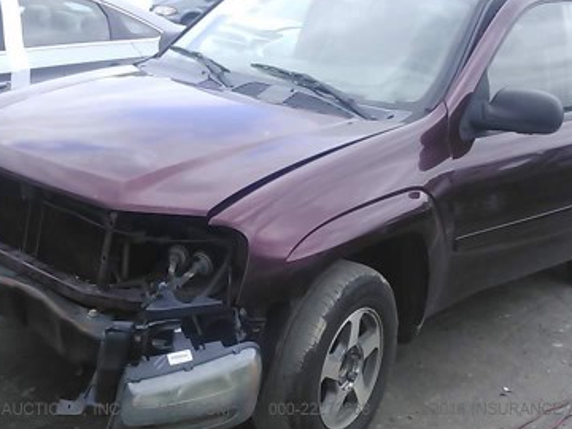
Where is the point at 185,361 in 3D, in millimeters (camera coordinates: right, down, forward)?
(-331, 482, 2927)

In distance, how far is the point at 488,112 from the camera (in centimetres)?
388

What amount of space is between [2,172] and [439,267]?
72.8 inches

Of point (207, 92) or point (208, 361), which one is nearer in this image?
point (208, 361)

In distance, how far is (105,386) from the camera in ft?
9.62

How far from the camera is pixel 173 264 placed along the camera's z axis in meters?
3.12

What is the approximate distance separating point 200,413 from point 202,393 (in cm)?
8

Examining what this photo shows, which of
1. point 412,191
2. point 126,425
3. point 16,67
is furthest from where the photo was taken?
point 16,67

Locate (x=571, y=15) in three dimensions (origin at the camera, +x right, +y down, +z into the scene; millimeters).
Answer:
(1549, -1083, 4931)

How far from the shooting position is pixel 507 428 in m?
4.05

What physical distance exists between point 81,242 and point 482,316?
284 centimetres

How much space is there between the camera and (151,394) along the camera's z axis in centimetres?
284

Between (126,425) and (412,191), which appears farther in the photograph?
(412,191)

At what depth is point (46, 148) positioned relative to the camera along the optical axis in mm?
3299

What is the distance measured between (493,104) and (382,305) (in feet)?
3.38

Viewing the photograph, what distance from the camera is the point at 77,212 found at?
326 centimetres

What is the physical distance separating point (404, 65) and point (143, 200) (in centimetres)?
158

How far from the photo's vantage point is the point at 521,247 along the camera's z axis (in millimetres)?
4523

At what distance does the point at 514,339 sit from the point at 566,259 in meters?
0.58

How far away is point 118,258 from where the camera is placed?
3.17 meters

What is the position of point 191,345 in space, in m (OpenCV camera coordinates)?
(-0.32, 0.44, 2.99)

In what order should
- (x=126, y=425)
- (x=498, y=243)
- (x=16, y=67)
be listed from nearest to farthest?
(x=126, y=425)
(x=498, y=243)
(x=16, y=67)
